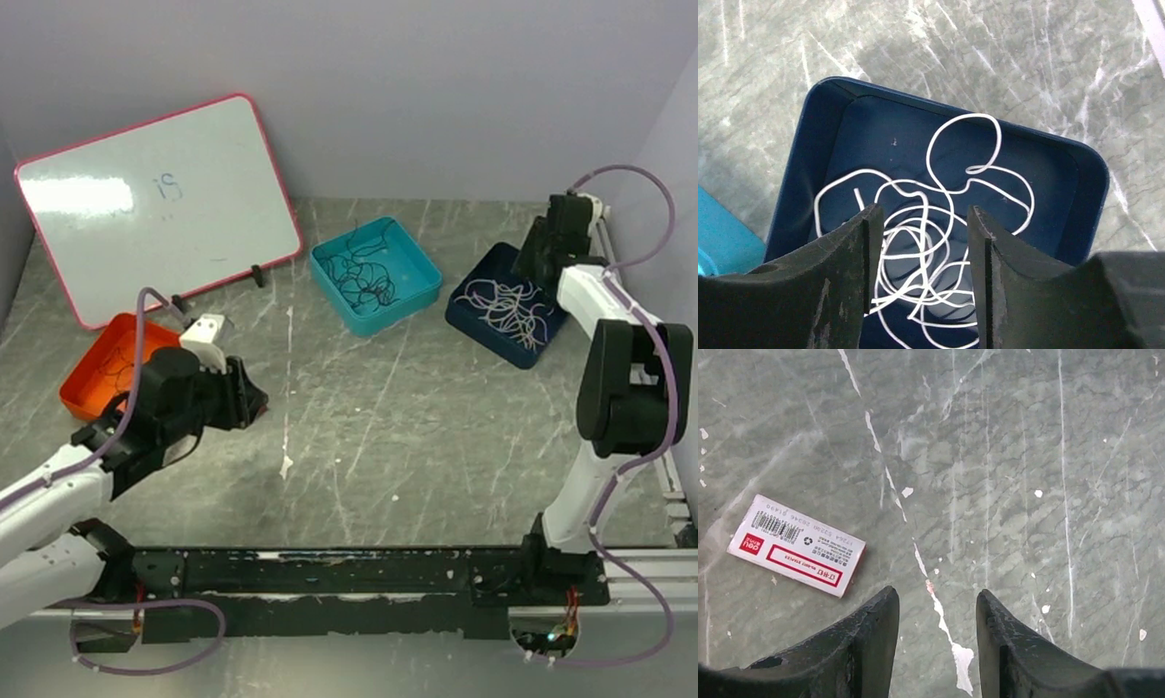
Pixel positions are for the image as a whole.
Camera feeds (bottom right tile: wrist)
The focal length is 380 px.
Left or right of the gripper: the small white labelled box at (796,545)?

left

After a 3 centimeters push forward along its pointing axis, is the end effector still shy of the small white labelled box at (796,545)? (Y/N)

Y.

